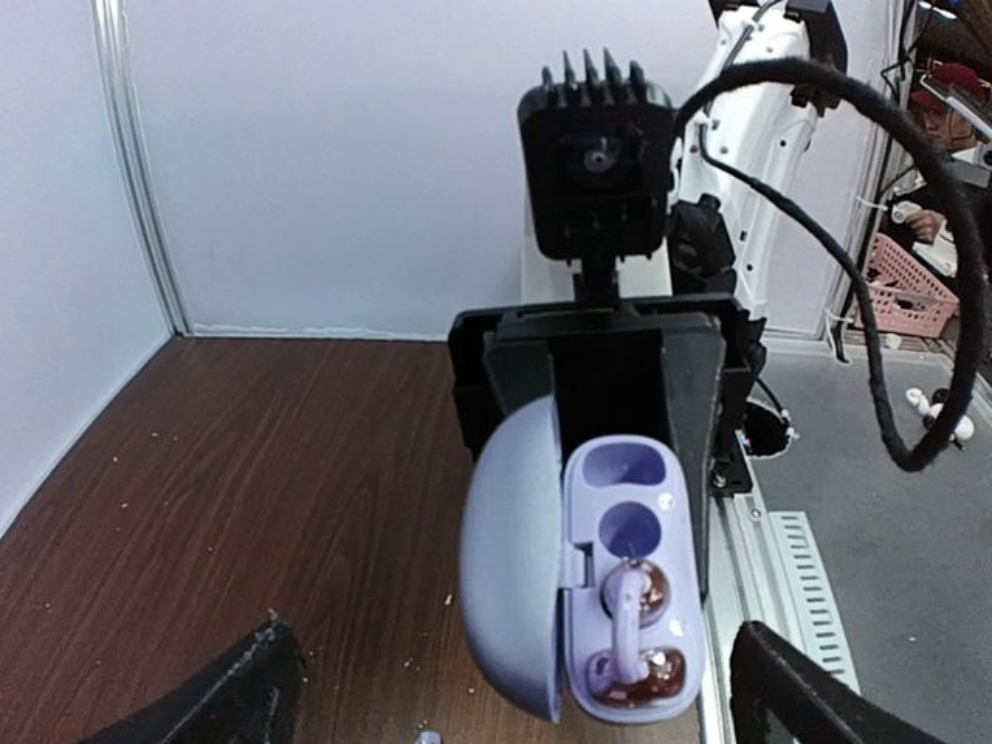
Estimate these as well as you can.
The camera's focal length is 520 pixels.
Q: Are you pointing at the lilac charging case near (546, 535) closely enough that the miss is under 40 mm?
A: Yes.
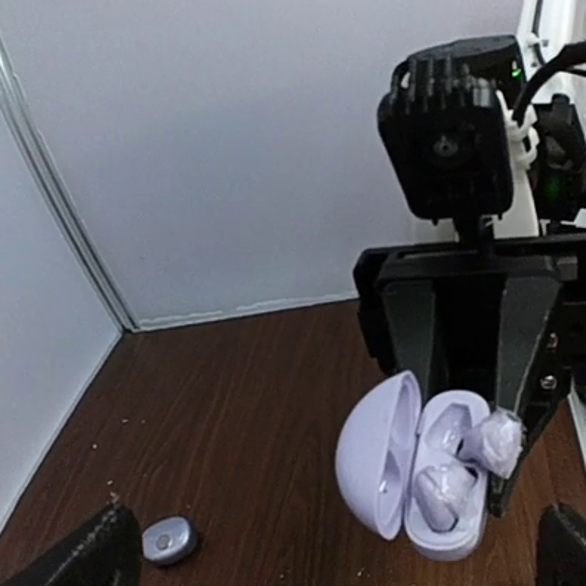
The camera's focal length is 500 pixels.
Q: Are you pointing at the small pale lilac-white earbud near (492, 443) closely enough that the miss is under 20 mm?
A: No.
